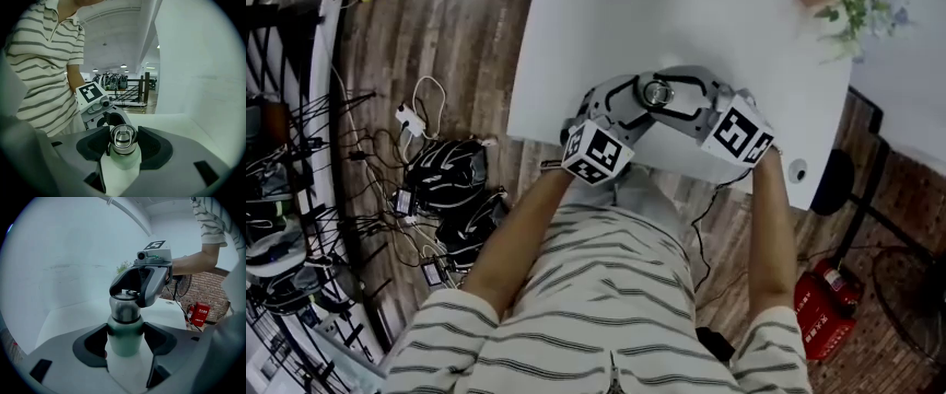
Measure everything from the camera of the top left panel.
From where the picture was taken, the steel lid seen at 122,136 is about 0.083 m away.
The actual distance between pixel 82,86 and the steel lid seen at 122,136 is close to 0.156 m.
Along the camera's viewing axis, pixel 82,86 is 0.139 m out.
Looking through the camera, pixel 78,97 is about 0.120 m away.
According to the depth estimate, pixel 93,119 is 0.136 m from the camera.
